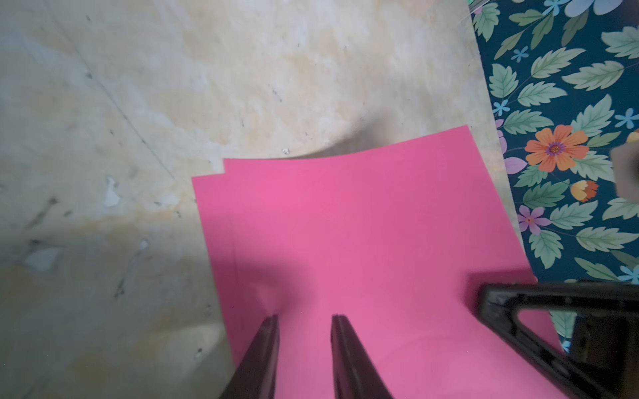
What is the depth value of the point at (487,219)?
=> 12.7 cm
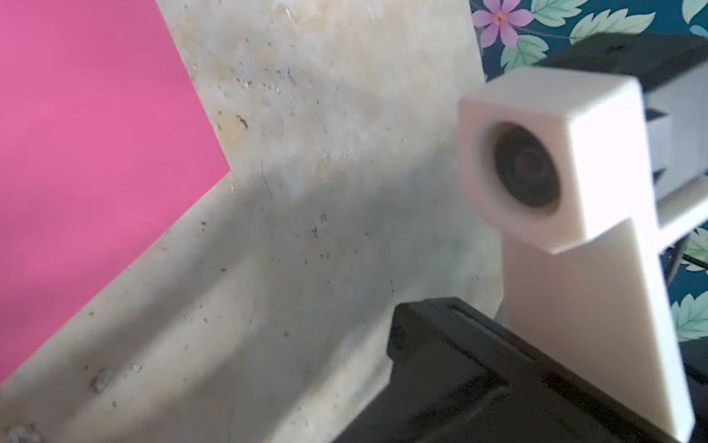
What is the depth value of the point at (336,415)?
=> 25.0 cm
